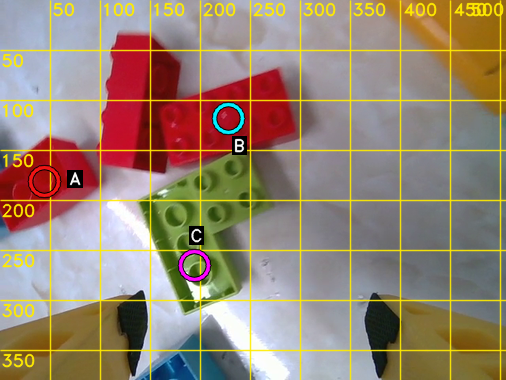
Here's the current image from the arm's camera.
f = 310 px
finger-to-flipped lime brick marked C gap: 0.074 m
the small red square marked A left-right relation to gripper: Left
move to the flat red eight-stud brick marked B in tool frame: Left: 0.012 m / up: 0.040 m / forward: 0.080 m
